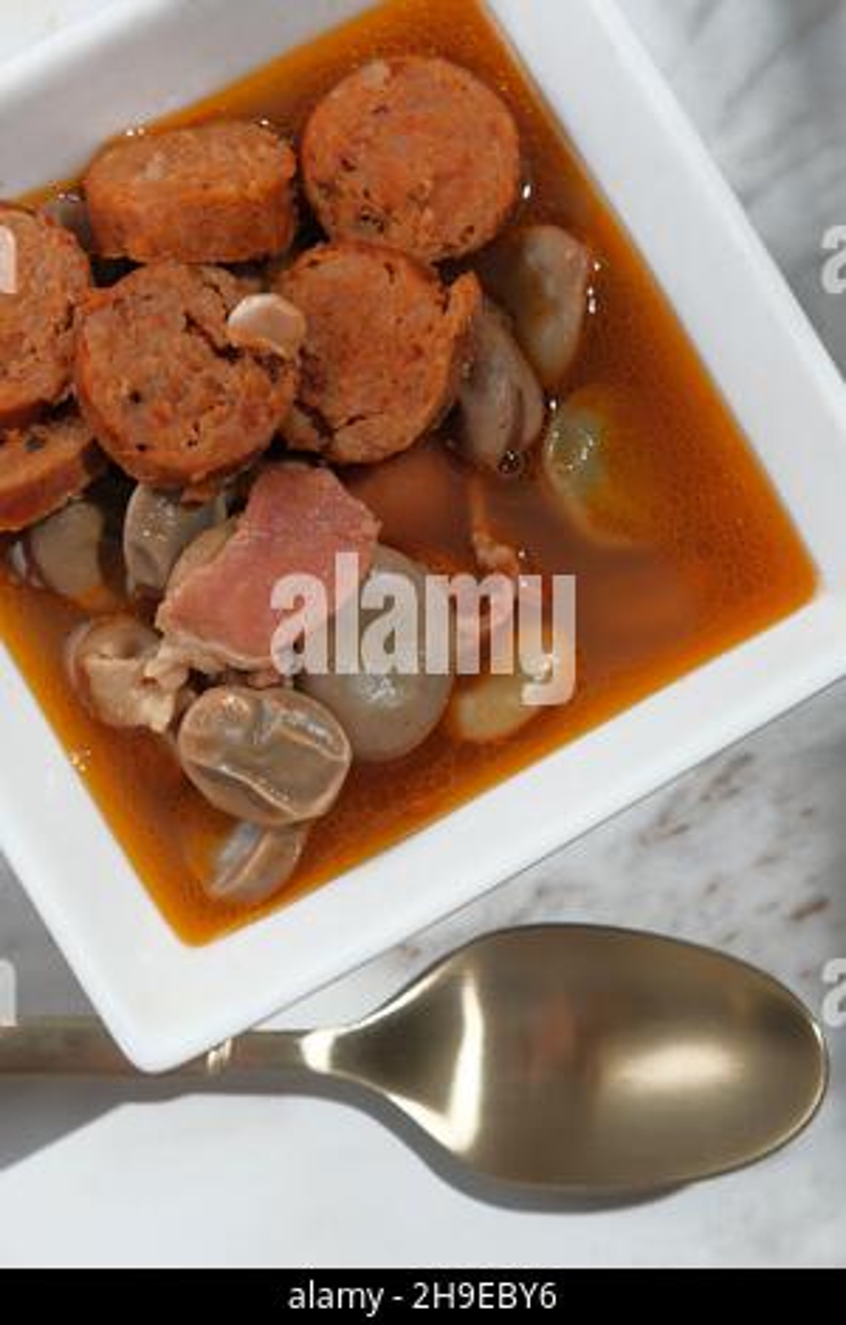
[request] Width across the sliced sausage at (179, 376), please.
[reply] 2.8 cm
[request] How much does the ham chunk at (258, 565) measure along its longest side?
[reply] 3.2 cm
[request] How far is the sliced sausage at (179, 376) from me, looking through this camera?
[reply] 33.6 cm
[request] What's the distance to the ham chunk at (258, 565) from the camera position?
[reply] 34.0 cm
